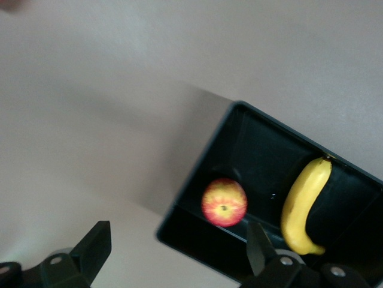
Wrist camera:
**teleop here, will the apple at <224, 203> fit between the pads at 4.2 cm open?**
No.

**how far between the box at <252, 144> and the apple at <224, 203>
[cm]**
11.1 cm.

